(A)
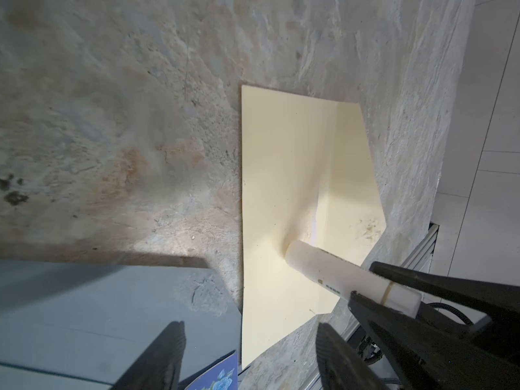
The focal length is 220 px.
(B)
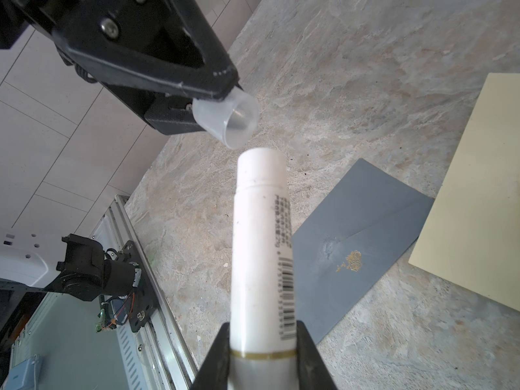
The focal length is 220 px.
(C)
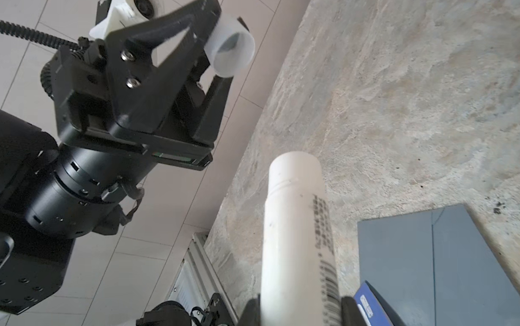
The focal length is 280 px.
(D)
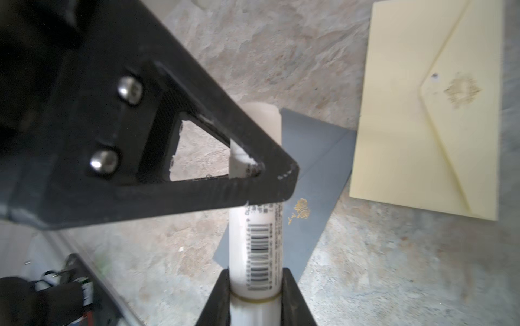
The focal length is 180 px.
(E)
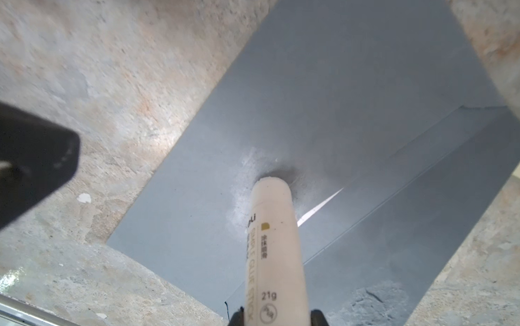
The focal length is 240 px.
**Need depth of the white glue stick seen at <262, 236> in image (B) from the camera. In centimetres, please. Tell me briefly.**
That's 8.1 centimeters.

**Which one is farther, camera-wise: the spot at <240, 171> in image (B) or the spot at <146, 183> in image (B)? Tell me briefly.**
The spot at <146, 183> in image (B) is farther.

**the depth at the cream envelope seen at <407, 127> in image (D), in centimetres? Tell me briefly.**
That's 18.8 centimeters.

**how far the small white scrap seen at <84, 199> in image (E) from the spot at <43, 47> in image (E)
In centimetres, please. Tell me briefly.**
Somewhere around 7.9 centimeters.

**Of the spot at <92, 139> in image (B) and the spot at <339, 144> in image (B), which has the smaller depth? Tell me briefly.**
The spot at <339, 144> in image (B) is in front.

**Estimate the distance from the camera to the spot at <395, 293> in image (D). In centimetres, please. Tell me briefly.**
Approximately 17.4 centimeters.

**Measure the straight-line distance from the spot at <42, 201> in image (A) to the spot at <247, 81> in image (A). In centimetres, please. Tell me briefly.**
I get 12.2 centimeters.

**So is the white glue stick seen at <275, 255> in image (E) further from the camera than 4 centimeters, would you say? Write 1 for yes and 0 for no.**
1

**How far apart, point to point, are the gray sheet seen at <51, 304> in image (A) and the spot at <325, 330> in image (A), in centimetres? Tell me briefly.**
Roughly 12.5 centimeters.

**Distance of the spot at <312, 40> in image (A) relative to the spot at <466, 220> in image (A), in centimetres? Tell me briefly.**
About 59.1 centimeters apart.

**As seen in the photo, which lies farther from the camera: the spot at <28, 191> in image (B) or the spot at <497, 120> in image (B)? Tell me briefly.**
The spot at <28, 191> in image (B), it's more distant.

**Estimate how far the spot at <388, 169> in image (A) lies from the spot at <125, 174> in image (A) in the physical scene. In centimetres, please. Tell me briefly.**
Estimated: 31.7 centimeters.

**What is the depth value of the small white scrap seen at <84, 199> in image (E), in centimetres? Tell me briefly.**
Approximately 15.5 centimeters.

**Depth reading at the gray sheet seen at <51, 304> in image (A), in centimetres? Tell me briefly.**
Maybe 9.6 centimeters.

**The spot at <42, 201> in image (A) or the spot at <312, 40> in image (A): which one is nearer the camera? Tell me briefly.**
the spot at <42, 201> in image (A)

